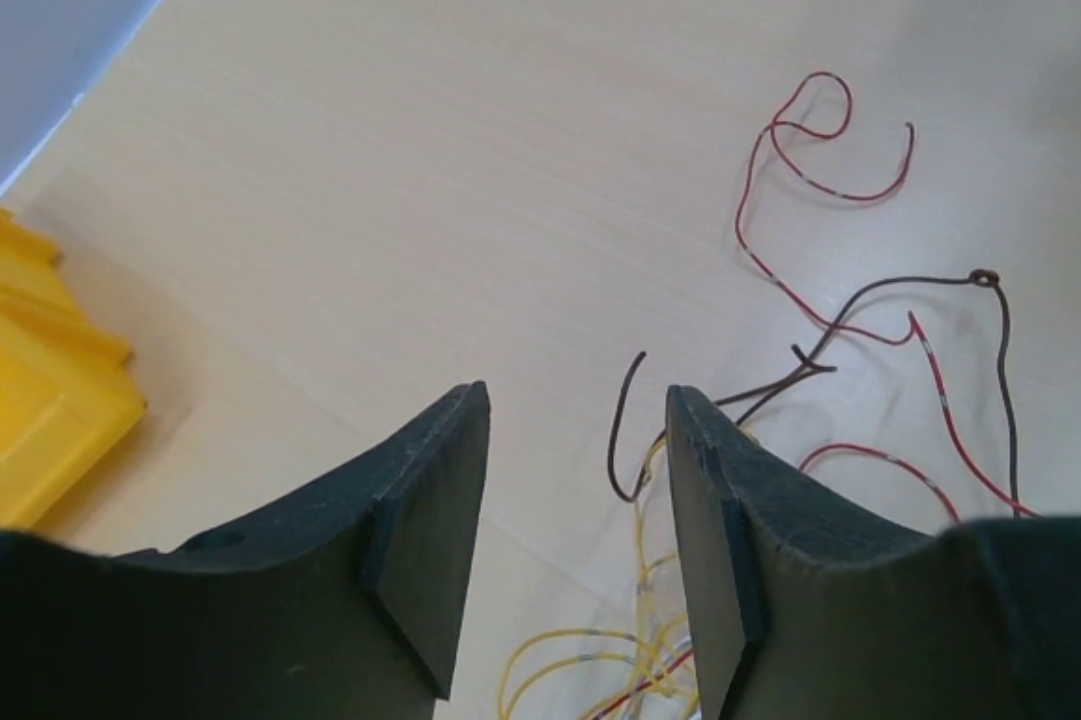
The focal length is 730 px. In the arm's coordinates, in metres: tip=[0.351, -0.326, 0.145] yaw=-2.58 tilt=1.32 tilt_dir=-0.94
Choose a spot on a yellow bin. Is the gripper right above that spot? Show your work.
Yellow bin: at (72, 401)
Spot straight below the gripper: (685, 503)
Error right in the image: about -0.241 m
Error up in the image: about 0.045 m
Image right, in the arm's axes = (cos(yaw), sin(yaw)) = (cos(-2.58), sin(-2.58)) = (-0.846, -0.533)
Image up, in the arm's axes = (-sin(yaw), cos(yaw)) = (0.533, -0.846)
Move = error right * image right + error up * image up = -0.241 * (-0.846, -0.533) + 0.045 * (0.533, -0.846) = (0.228, 0.090) m
New position = tip + move = (0.351, -0.326) + (0.228, 0.090) = (0.579, -0.236) m
Length of the move = sqrt(0.228^2 + 0.090^2) = 0.245 m
Lined up (within 0.02 m)? 0.245 >= 0.02, so no
